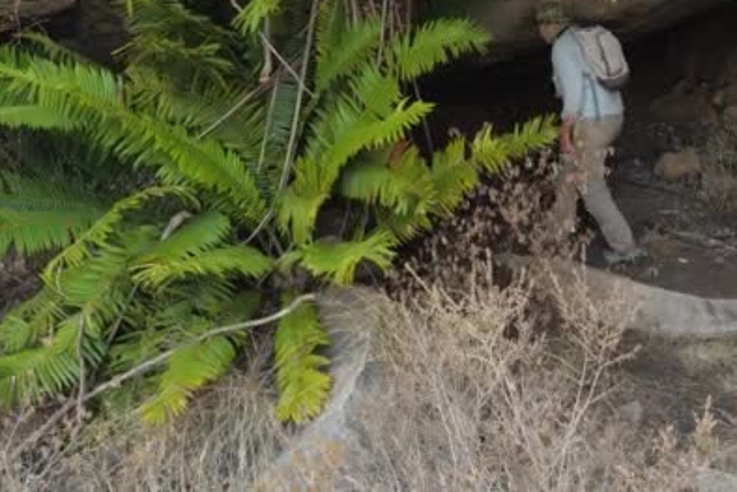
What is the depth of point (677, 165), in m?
6.996
